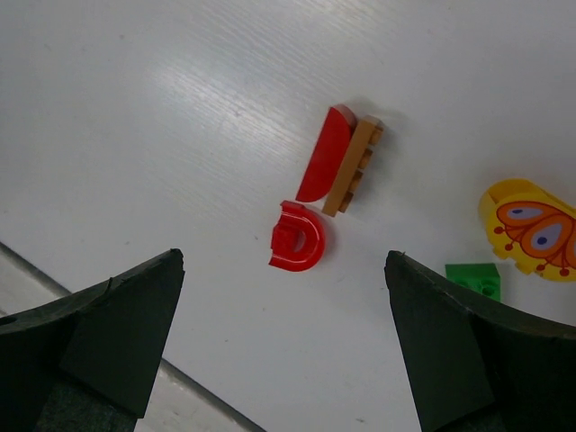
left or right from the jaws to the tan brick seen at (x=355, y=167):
right
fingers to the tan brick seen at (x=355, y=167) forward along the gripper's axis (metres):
0.076
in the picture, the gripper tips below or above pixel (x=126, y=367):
above
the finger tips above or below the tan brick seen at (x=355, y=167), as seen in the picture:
below
